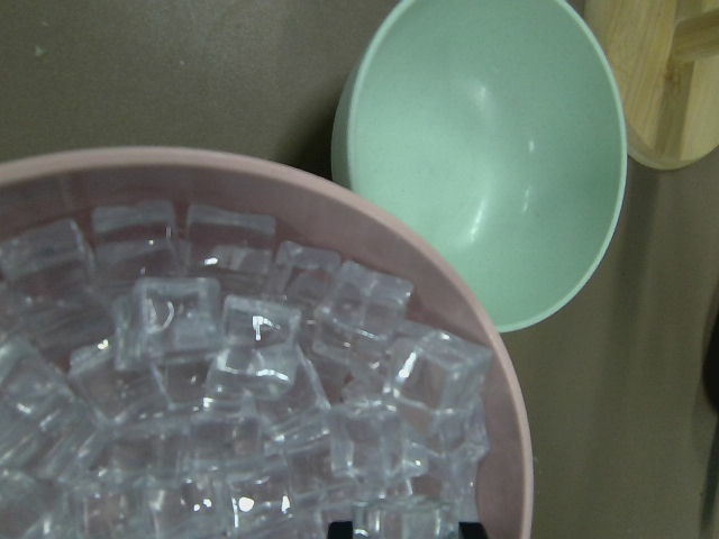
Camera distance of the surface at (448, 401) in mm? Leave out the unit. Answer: 155
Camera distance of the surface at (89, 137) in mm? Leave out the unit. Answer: 184
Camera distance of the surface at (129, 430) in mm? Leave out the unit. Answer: 148
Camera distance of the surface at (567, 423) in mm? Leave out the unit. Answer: 307
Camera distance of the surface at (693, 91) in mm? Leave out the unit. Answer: 318
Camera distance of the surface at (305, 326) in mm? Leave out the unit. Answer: 155
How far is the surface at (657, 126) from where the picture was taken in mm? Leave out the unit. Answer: 306
